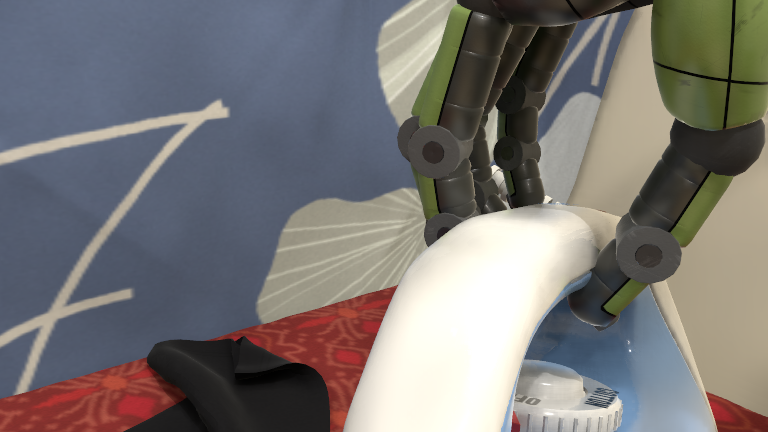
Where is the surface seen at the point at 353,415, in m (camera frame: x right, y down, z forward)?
(-0.006, 0.040, 0.146)

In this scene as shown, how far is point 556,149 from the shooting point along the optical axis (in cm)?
80.6

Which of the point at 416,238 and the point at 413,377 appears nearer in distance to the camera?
the point at 413,377

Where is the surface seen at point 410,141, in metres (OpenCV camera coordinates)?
(0.008, -0.021, 0.207)

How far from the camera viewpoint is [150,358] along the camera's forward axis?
1.653 ft

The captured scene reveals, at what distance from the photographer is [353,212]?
696 millimetres

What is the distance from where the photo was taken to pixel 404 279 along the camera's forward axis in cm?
16.2

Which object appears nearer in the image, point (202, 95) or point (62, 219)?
point (62, 219)

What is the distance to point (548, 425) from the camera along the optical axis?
20.6cm

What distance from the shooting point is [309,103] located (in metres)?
0.634

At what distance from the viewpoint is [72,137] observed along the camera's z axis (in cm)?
50.9

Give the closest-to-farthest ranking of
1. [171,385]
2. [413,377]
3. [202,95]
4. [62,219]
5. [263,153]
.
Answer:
[413,377], [171,385], [62,219], [202,95], [263,153]

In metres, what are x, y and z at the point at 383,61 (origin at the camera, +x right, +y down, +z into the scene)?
(0.000, -0.145, 0.679)

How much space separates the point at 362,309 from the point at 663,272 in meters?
0.438

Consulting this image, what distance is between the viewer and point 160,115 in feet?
1.804

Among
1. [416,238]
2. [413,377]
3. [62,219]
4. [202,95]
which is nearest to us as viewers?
[413,377]

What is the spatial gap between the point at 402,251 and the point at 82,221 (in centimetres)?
32.7

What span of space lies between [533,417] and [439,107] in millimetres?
92

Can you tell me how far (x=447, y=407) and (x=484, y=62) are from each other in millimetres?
98

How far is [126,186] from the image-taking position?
53.9 centimetres

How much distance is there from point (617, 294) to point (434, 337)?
0.258 ft

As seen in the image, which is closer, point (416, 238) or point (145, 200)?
point (145, 200)

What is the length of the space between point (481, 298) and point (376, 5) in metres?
0.555
